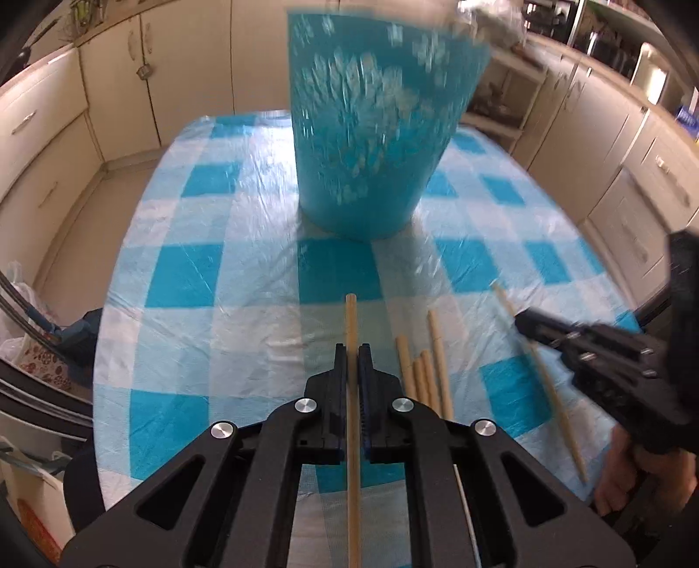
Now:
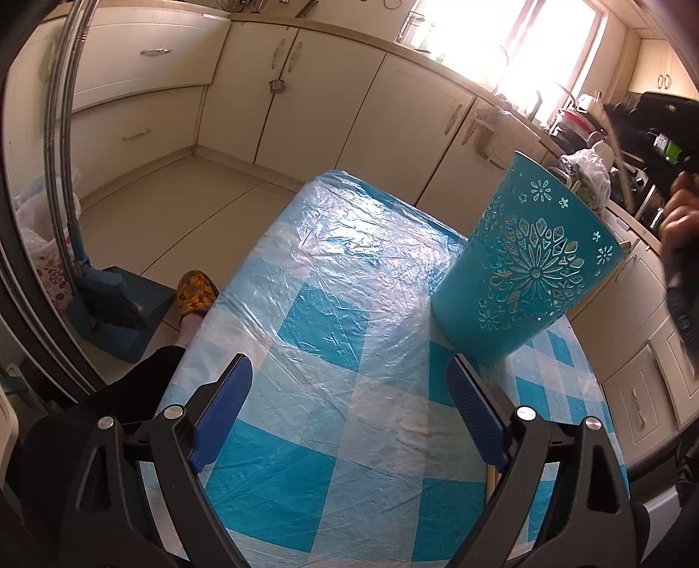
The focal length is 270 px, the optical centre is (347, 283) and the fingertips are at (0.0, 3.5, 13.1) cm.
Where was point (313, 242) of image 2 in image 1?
[168, 205]
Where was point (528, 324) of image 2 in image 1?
[395, 176]
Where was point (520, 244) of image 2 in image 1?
[312, 95]
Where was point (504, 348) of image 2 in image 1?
[393, 212]
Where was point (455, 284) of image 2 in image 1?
[303, 168]
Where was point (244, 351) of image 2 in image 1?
[125, 332]
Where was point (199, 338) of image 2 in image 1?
[99, 339]
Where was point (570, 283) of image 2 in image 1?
[402, 103]
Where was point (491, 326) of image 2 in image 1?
[346, 196]
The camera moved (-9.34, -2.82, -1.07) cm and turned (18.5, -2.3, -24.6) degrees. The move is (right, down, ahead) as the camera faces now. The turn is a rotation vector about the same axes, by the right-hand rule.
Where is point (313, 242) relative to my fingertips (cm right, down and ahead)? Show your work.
In image 1: (168, 205)
Lens distortion: too large to triangulate
Depth by eye ≈ 23.3 cm
Right of the camera = (x - centre x) · depth / focal length = (313 - 347) · 23.3 / 270 = -2.9 cm
Down from the camera = (y - centre y) · depth / focal length = (242 - 283) · 23.3 / 270 = -3.5 cm
From the fingertips = (right, down, depth) - fingertips = (-2.9, -3.5, 23.3) - (0.0, 3.5, 13.1) = (-2.9, -7.0, 10.2) cm
Would the fingertips close on that exact spot? no
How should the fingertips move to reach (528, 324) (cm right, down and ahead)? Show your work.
In image 1: (395, 176)
Lens distortion: too large to triangulate
Depth by eye ≈ 17.0 cm
Right of the camera ≈ 13.8 cm
Down from the camera ≈ 3.1 cm
From the fingertips = (right, down, depth) - fingertips = (13.8, 3.1, 17.0) - (0.0, 3.5, 13.1) = (13.8, -0.4, 3.9) cm
Would the fingertips close on that exact spot? no
